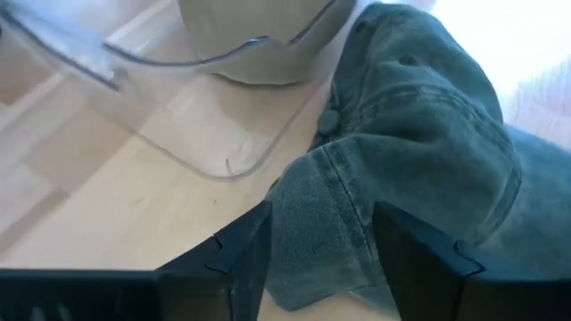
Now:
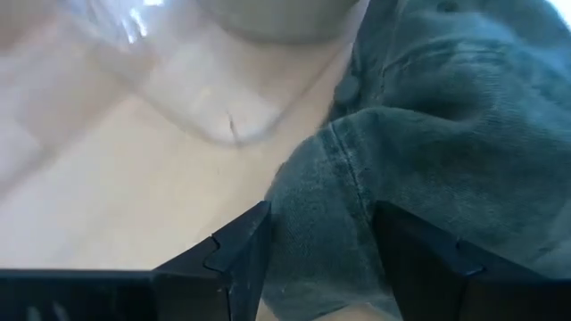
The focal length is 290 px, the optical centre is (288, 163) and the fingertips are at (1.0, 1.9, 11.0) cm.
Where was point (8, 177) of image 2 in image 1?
[25, 217]
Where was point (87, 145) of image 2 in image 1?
[97, 185]
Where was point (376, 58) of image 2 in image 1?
[352, 95]
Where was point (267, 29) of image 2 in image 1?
[253, 75]
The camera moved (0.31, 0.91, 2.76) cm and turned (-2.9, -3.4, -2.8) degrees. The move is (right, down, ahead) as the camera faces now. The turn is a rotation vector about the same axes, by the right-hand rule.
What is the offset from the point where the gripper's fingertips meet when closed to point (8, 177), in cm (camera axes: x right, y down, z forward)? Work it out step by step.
In image 1: (25, 217)
Lens distortion: small
With the camera's turn undone = (25, 217) rotated by (2.9, 3.4, 2.8) degrees = (55, 188)
Disparity in x = 55 − 8 = 47 px
Pixels from centre = 55 − 288 = -233 px
Depth = (focal length × move right − pixels from centre × move ahead) ÷ disparity = (290 × 0.31 − (-233) × 2.76) ÷ 47 = (89.9 − (-643.08)) ÷ 47 = 732.98 ÷ 47 = 15.6 cm
Right of the camera ≈ -15.3 cm
Down from the camera ≈ 0.8 cm
Offset = (right, down, depth) − fingertips = (-15.3, 0.8, 15.6) − (1.0, 1.9, 11.0) = (-16.3, -1.1, 4.6) cm
Would closing now pinch that exact spot? no
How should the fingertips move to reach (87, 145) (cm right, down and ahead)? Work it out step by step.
In image 1: (97, 185)
Lens distortion: small
With the camera's turn undone = (97, 185) rotated by (2.9, 3.4, 2.8) degrees = (121, 161)
Disparity in x = 121 − 87 = 34 px
Pixels from centre = 121 − 288 = -167 px
Depth = (focal length × move right − pixels from centre × move ahead) ÷ disparity = (290 × 0.31 − (-167) × 2.76) ÷ 34 = (89.9 − (-460.92)) ÷ 34 = 550.82 ÷ 34 = 16.2 cm
Right of the camera = (x − centre x) × depth ÷ focal length = (87 − 288) × 16.2 ÷ 290 = -11.2 cm
Down from the camera = (y − centre y) × depth ÷ focal length = (145 − 163) × 16.2 ÷ 290 = -1.0 cm
Offset = (right, down, depth) − fingertips = (-11.2, -1.0, 16.2) − (1.0, 1.9, 11.0) = (-12.2, -2.9, 5.2) cm
Would closing now pinch that exact spot? no
